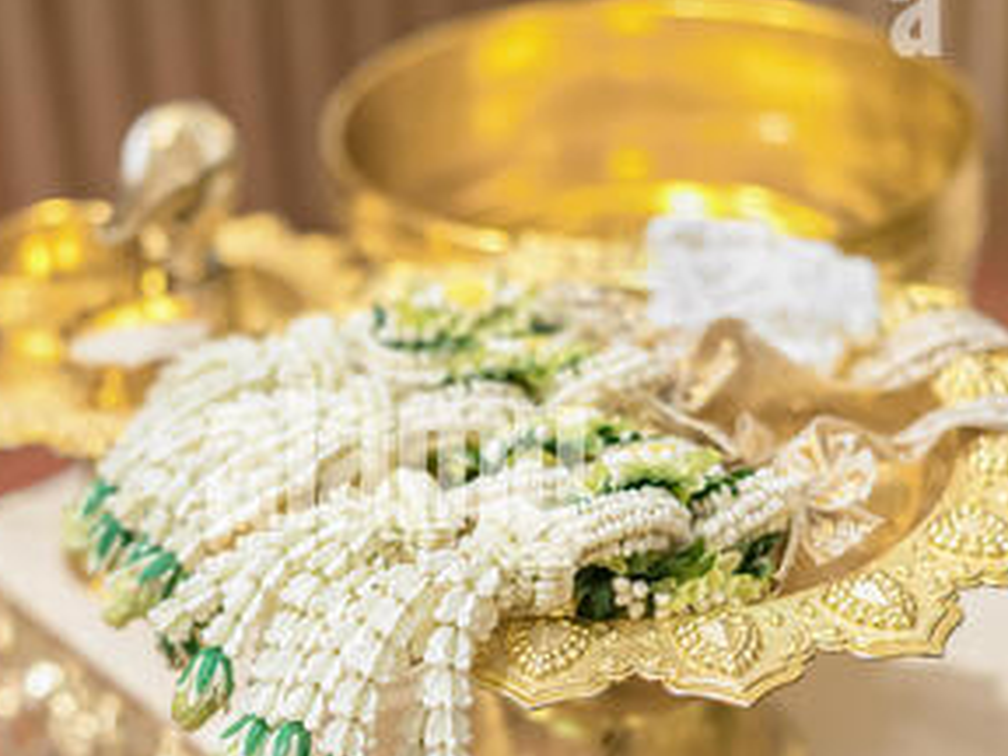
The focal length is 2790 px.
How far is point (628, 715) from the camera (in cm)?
83.7
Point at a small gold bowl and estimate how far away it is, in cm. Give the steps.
Position in the image: (659, 131)
Edge pixels: (323, 124), (974, 138)
Apparent size = √((974 - 323)² + (138 - 124)²) = 651 px
Physical size ≈ 26.7 cm
Distance from the camera = focal length · physical size / apparent size = 2790 · 26.7 / 651 = 114.4 cm
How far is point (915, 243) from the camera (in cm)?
100.0
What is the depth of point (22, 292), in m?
1.023
